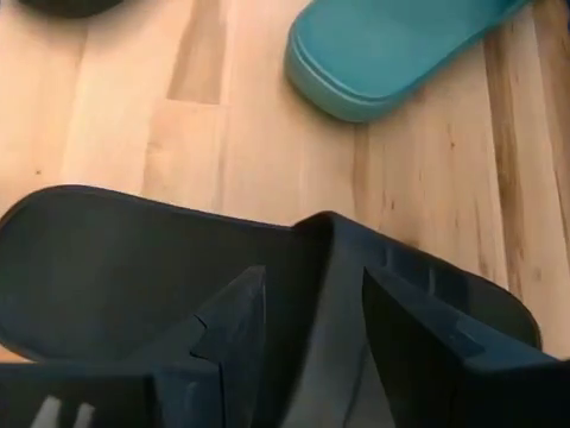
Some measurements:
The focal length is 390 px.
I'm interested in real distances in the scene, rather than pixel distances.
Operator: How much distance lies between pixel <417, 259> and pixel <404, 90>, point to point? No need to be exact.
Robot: Best guess: 11 cm.
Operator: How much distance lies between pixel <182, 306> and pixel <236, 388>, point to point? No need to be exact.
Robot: Best guess: 12 cm.
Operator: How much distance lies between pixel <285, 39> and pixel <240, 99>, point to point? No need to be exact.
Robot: Best guess: 5 cm.
